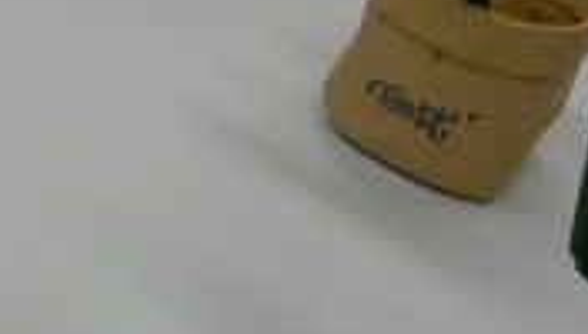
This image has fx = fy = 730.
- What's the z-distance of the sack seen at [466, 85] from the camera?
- approximately 25.2 cm
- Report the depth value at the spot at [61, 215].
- approximately 23.8 cm
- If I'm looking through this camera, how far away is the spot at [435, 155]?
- approximately 27.2 cm
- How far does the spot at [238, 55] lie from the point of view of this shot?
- approximately 33.1 cm
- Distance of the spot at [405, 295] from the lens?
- approximately 24.4 cm
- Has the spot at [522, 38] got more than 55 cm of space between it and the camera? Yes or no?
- no
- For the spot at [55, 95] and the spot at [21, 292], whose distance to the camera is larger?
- the spot at [55, 95]
